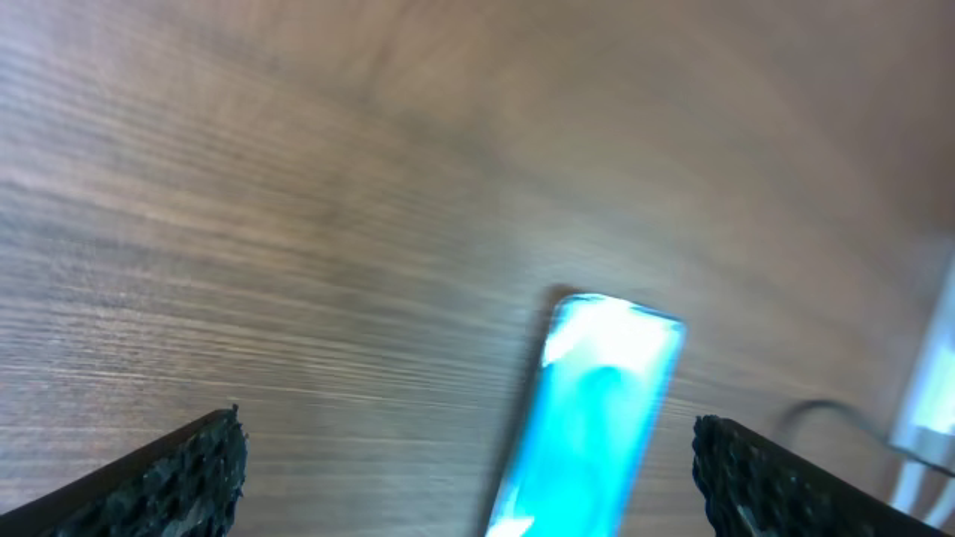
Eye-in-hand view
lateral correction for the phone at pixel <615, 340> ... Right
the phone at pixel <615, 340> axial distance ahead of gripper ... 3.6 inches
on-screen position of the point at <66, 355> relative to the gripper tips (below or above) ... Above
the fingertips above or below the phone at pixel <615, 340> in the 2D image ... Below
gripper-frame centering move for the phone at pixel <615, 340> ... Right by 2.2 inches, then down by 1.6 inches
